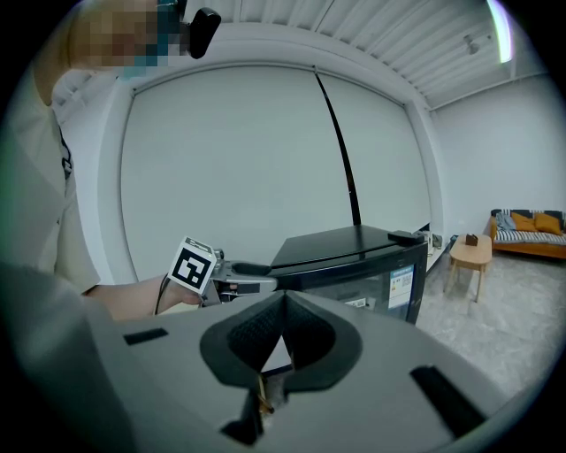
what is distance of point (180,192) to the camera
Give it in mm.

Somewhere near 716 mm.

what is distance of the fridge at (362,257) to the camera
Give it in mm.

Somewhere near 267 mm.

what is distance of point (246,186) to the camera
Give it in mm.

Somewhere near 830 mm.

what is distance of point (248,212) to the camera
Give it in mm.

Somewhere near 843 mm.

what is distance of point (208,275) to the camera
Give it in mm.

Somewhere near 191 mm.

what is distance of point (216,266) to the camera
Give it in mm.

Somewhere near 226 mm.

